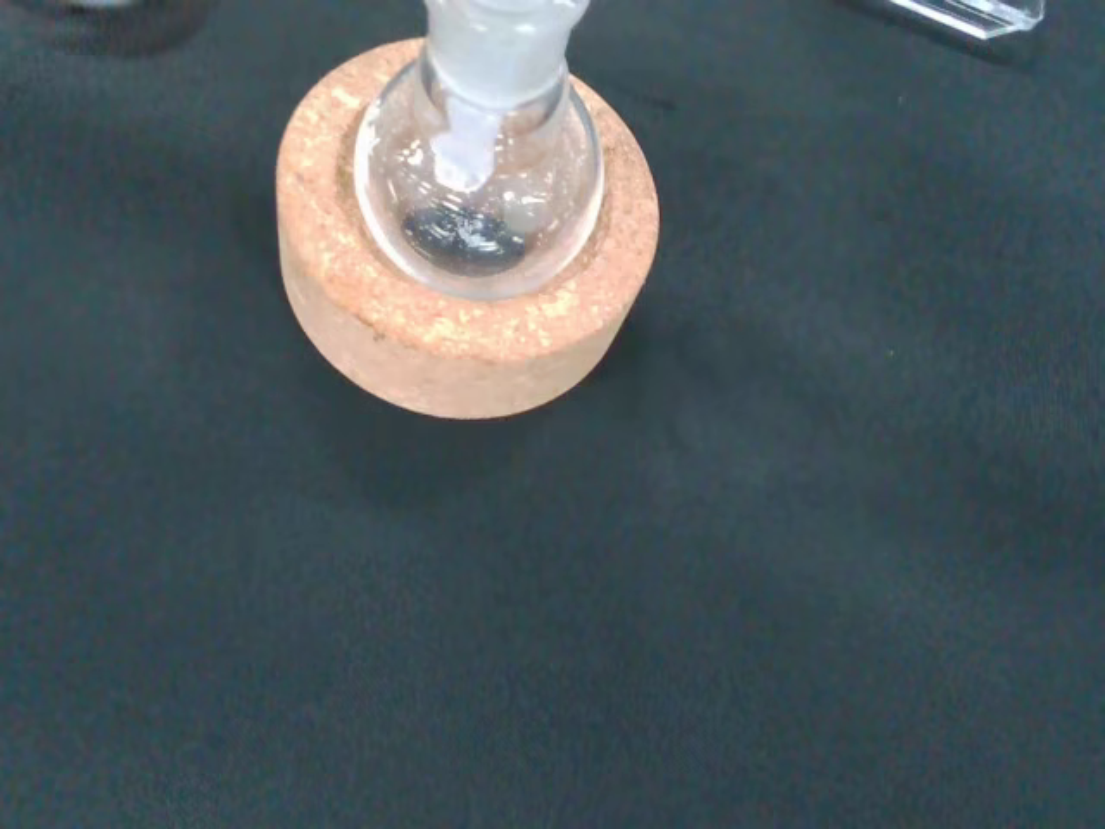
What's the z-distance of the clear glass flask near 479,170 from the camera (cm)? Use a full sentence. The clear glass flask near 479,170 is at a depth of 19.6 centimetres.
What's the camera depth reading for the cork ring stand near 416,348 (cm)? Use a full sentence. The scene depth at the cork ring stand near 416,348 is 20.1 centimetres.
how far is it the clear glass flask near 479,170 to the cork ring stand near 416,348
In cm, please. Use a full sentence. The clear glass flask near 479,170 and the cork ring stand near 416,348 sit about 3.5 centimetres from each other.
